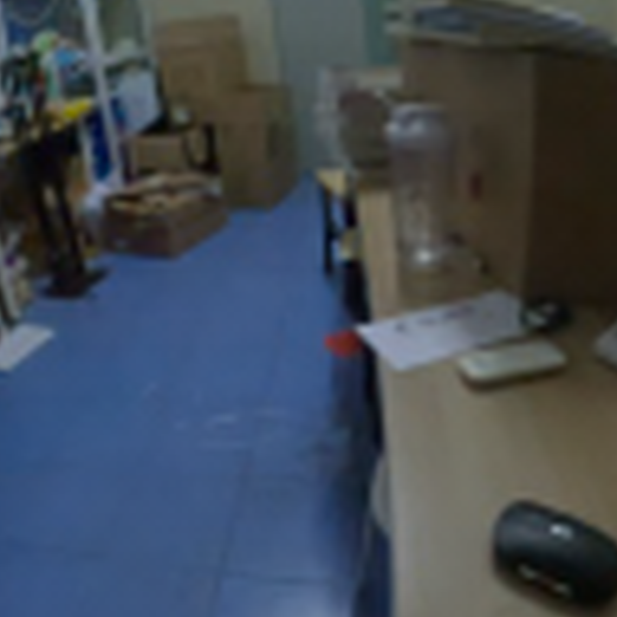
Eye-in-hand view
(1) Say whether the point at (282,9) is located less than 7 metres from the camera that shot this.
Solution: Yes
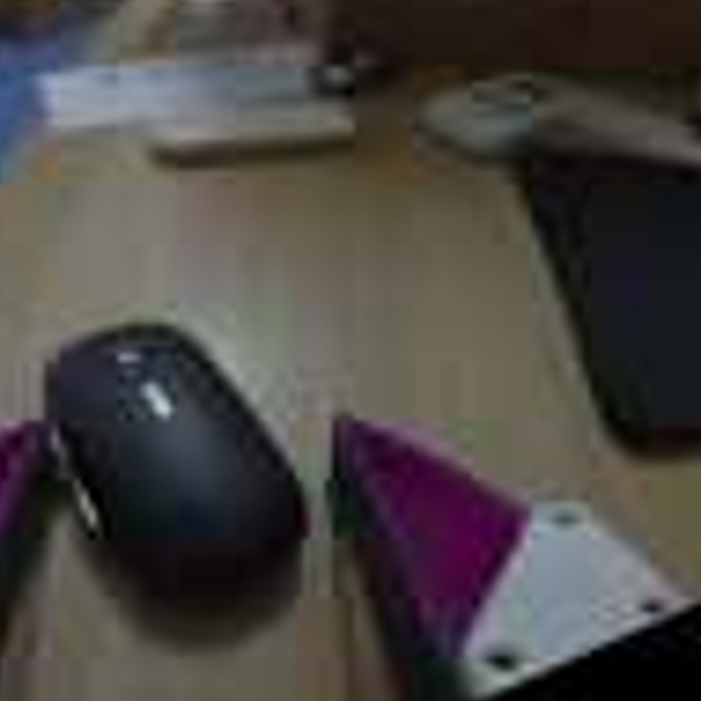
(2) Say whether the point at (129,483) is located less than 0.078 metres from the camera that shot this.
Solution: No
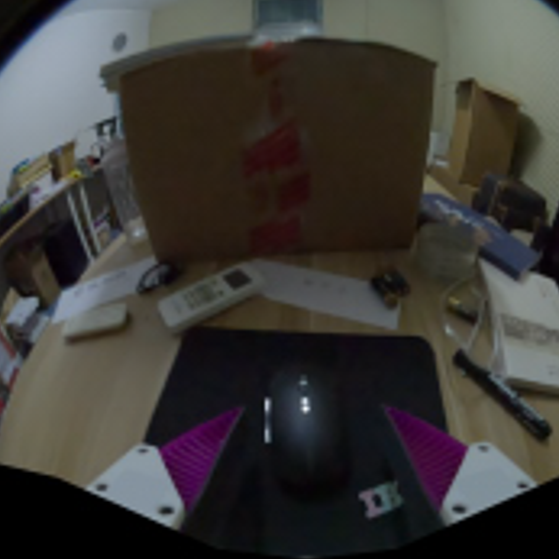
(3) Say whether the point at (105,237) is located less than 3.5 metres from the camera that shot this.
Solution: Yes
